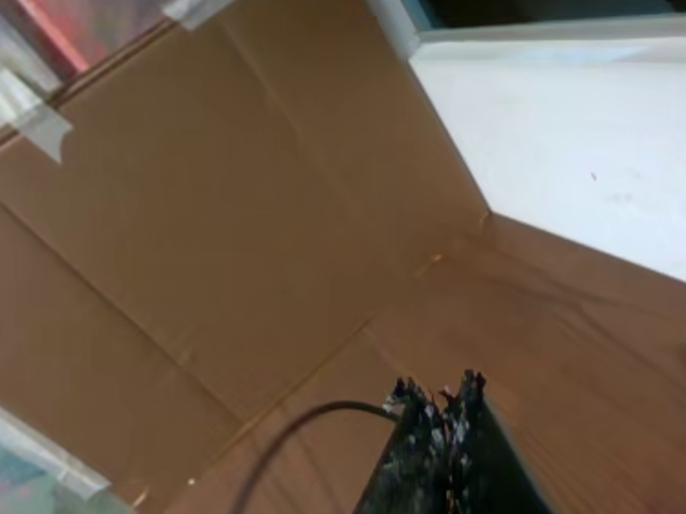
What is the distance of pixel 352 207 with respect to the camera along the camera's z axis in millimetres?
1055

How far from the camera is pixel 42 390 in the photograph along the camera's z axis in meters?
0.960

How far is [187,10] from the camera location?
866mm

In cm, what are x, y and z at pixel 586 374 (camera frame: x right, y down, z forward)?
(32.4, 15.7, 76.1)

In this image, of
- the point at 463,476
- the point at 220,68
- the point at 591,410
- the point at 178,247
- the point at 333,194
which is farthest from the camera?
the point at 333,194

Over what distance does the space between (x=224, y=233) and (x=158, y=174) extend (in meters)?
0.135

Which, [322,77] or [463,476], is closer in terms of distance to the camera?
[463,476]

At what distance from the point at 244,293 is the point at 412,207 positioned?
13.25 inches

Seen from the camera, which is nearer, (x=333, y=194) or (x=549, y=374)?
(x=549, y=374)

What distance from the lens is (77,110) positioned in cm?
86.0

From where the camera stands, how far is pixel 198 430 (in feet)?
3.500

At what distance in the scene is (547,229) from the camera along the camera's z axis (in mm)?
1017

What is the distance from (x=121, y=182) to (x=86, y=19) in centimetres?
22.4

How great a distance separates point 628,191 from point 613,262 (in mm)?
171

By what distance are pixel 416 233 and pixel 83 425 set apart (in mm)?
628

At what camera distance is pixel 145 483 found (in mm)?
1062

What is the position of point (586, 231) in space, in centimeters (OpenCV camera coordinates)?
(39.0, -4.0, 90.7)

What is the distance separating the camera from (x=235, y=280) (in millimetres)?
1014

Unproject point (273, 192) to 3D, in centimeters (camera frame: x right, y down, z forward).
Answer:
(-10.9, -10.6, 99.4)

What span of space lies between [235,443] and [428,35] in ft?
2.568

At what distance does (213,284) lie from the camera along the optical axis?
1.002 metres

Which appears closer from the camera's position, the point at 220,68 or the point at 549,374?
the point at 549,374

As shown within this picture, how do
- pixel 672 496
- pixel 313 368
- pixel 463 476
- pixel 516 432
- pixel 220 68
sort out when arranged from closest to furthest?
pixel 463 476 < pixel 672 496 < pixel 516 432 < pixel 220 68 < pixel 313 368
